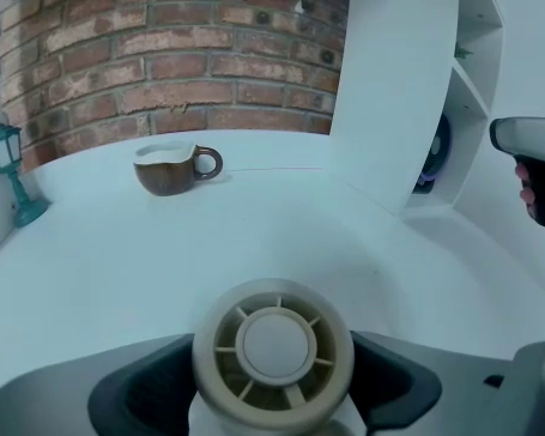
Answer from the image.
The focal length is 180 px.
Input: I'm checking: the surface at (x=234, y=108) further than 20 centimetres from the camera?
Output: Yep.
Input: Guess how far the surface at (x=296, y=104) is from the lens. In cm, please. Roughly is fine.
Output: Roughly 44 centimetres.
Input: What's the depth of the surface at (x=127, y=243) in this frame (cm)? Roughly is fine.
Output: Roughly 18 centimetres.
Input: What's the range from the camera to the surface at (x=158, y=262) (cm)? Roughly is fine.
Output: Roughly 16 centimetres.
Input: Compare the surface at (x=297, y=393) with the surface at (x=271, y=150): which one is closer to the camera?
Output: The surface at (x=297, y=393).
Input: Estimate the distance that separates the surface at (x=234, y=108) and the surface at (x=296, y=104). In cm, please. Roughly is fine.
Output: Roughly 16 centimetres.
